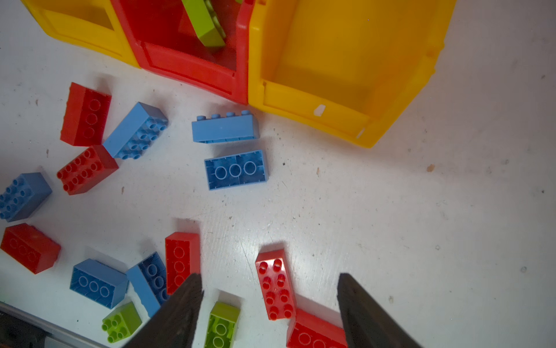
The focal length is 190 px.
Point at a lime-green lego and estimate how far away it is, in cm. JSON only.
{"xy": [122, 322], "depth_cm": 24.7}
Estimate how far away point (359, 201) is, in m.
0.208
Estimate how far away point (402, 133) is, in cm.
19.7
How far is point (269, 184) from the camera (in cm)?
22.2
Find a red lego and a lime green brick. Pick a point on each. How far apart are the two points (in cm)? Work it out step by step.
Red lego: pixel (87, 105), depth ≈ 22.4 cm
Lime green brick: pixel (201, 13), depth ≈ 18.1 cm
Gap across the image ≈ 16.0 cm
Depth gap = 22.4 − 18.1 = 4.3 cm
Total distance = √(gap across the image² + depth gap²) = √(16.0² + 4.3²) = 16.6 cm
